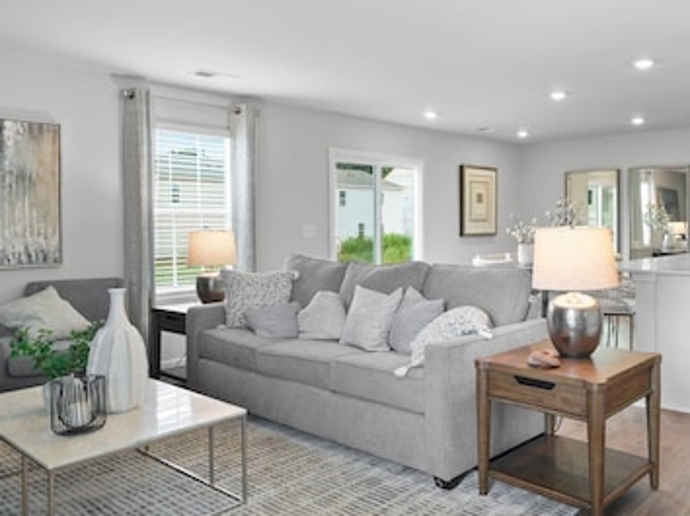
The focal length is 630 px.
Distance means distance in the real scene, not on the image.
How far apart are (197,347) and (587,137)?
20.3ft

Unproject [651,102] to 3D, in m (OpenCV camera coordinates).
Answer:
(2.99, -1.52, 5.80)

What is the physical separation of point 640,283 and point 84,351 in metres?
3.33

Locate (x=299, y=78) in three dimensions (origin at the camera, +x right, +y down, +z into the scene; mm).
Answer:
(-352, -1443, 5086)

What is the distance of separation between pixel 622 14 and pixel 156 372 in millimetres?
4165

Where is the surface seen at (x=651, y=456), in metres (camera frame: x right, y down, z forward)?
(1.41, 0.91, 2.80)

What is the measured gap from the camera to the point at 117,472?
3360 mm

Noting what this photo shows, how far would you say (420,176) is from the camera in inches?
304

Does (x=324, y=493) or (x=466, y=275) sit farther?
(x=466, y=275)

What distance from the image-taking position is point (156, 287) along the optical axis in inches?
219

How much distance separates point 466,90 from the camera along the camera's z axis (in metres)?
5.42

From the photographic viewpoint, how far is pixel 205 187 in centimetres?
582

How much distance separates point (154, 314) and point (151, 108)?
1629mm

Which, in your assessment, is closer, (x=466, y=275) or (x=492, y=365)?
(x=492, y=365)

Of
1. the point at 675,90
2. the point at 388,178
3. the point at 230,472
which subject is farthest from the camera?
the point at 388,178

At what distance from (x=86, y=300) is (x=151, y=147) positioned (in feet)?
4.25

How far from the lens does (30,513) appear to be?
2954mm

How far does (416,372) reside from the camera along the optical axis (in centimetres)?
308

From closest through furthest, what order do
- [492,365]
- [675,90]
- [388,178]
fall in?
[492,365], [675,90], [388,178]

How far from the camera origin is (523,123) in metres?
7.19

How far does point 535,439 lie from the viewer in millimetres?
3268

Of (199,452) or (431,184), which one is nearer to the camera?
(199,452)

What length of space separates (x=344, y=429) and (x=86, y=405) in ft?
4.22
